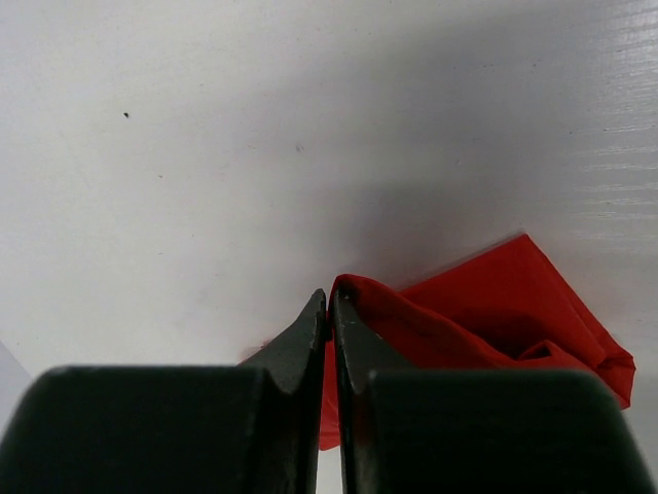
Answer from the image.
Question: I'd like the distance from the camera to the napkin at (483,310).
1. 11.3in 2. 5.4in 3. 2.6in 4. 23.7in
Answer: 2.

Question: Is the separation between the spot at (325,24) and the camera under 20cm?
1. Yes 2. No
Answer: 1.

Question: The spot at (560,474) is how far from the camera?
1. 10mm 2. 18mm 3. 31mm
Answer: 3.

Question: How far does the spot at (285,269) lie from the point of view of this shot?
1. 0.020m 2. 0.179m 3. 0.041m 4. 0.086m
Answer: 2.

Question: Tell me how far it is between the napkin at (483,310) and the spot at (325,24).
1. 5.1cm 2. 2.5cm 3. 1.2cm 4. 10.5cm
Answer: 4.

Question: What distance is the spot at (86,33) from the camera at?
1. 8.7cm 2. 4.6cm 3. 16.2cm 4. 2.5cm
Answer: 3.

